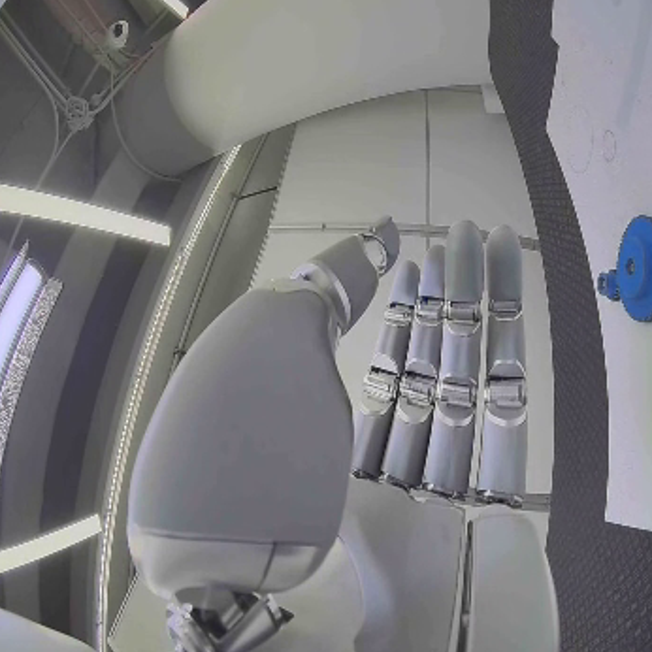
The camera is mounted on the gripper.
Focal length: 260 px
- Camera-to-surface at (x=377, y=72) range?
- 1.15m
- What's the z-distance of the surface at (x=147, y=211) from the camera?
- 1.54m
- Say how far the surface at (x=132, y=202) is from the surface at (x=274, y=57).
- 1.21m
